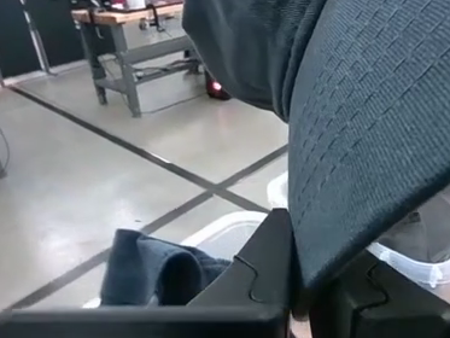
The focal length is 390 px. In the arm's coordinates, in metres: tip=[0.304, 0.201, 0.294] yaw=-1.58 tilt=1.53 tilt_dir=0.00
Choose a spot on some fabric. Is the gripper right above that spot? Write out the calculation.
Fabric: pixel (432, 86)
Going straight down, the gripper lands at: (301, 231)
Offset right in the picture ≈ 0.021 m
Offset up in the picture ≈ -0.027 m (as if seen from straight overhead; perspective puts the point's pixel above the landing spot)
Picture right, in the arm's axes = (cos(yaw), sin(yaw)) = (cos(-1.58), sin(-1.58)) = (-0.009, -1.000)
Picture up, in the arm's axes = (-sin(yaw), cos(yaw)) = (1.000, -0.009)
Move = offset right * picture right + offset up * picture up = 0.021 * (-0.009, -1.000) + (-0.027) * (1.000, -0.009) = (-0.027, -0.021) m
Target = tip + move = (0.304, 0.201) + (-0.027, -0.021) = (0.277, 0.180) m
Distance to move = sqrt((-0.027)^2 + (-0.021)^2) = 0.034 m
Lined up (within 0.02 m)? 0.034 >= 0.02, so no
